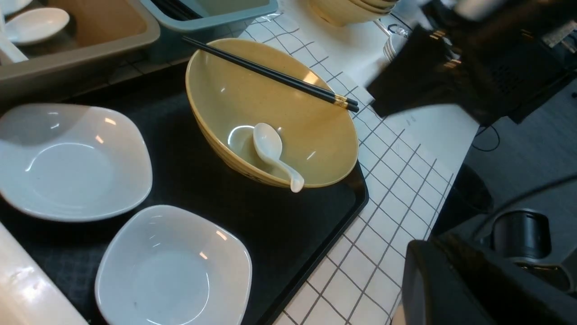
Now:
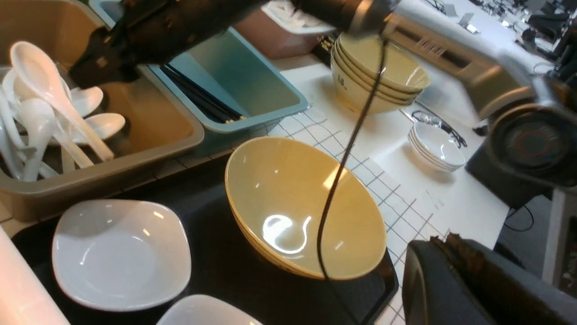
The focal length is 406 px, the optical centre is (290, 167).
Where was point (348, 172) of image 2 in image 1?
[322, 84]
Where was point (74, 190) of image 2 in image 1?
[9, 89]
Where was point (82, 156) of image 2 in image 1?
[18, 54]
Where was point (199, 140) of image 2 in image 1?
[155, 38]
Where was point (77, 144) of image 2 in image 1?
[13, 43]
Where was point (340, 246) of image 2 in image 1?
[312, 156]
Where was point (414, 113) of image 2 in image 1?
[390, 27]
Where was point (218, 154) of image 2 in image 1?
[178, 60]
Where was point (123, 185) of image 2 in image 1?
[70, 89]
